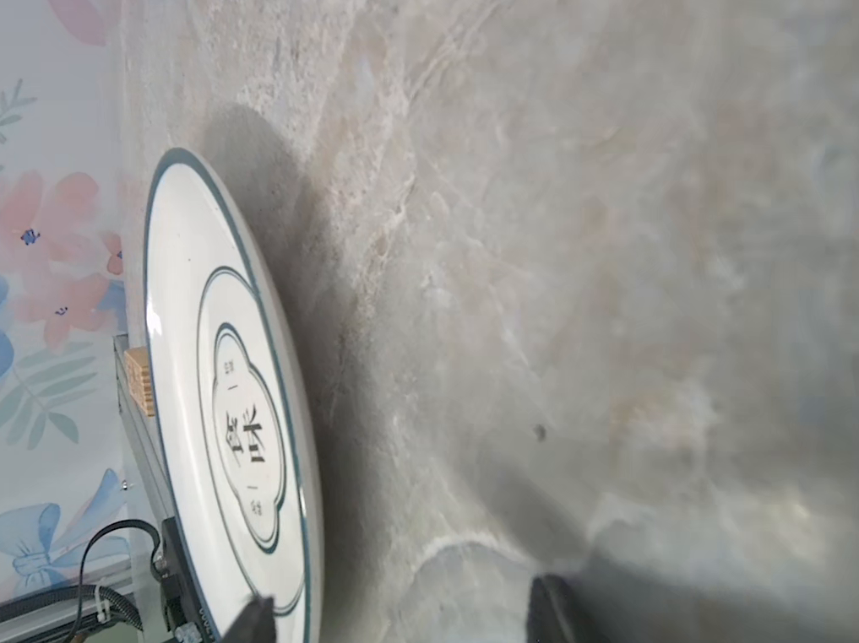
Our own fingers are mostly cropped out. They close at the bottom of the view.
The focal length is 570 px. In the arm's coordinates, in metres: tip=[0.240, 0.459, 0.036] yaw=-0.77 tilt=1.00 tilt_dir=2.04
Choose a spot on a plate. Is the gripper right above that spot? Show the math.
Plate: pixel (230, 395)
Going straight down, the gripper lands at: (498, 590)
Offset right in the image ≈ -0.137 m
Offset up in the image ≈ -0.002 m
Image right, in the arm's axes = (cos(yaw), sin(yaw)) = (cos(-0.77), sin(-0.77)) = (0.718, -0.696)
Image up, in the arm's axes = (-sin(yaw), cos(yaw)) = (0.696, 0.718)
Move = offset right × image right + offset up × image up = -0.137 × (0.718, -0.696) + (-0.002) × (0.696, 0.718) = (-0.100, 0.094) m
Goal = tip + move = (0.240, 0.459) + (-0.100, 0.094) = (0.140, 0.553) m
Length of the move = √((-0.100)² + 0.094²) = 0.137 m
Lined up (within 0.02 m)? 0.137 ≥ 0.02, so no
